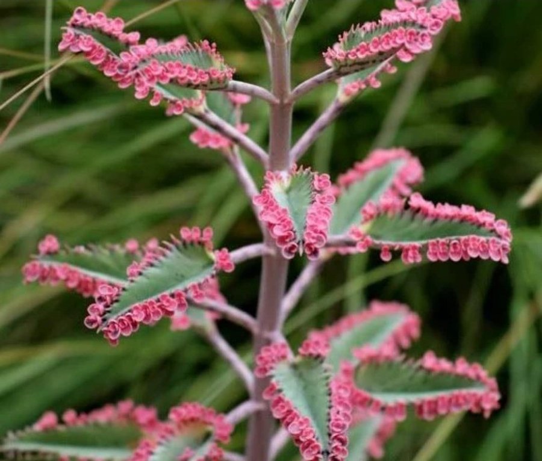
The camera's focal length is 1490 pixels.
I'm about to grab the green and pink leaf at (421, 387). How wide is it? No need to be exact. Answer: about 4 cm
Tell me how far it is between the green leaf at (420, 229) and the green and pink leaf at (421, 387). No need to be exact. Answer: about 13 cm
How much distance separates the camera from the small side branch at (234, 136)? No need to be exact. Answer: about 85 cm
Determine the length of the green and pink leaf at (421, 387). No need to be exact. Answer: about 10 cm
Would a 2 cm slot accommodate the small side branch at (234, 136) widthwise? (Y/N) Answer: Y
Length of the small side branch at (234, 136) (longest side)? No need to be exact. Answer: about 5 cm
